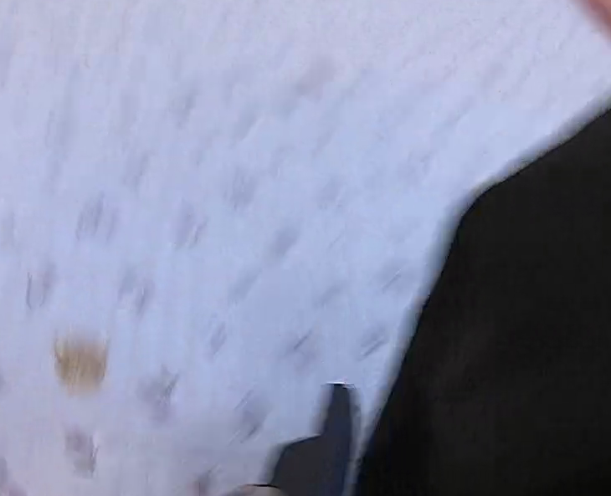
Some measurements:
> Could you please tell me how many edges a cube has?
12 edges
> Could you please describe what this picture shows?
It is a blurry view of a pale surface with faint darker marks, a small yellowish-brown object on the left, and a large black shape on the right.
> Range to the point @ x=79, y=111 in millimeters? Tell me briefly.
About 237 millimetres.
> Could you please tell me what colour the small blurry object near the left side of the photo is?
It is a yellowish-brown colour.
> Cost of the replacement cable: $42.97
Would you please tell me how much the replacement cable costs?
$42.97
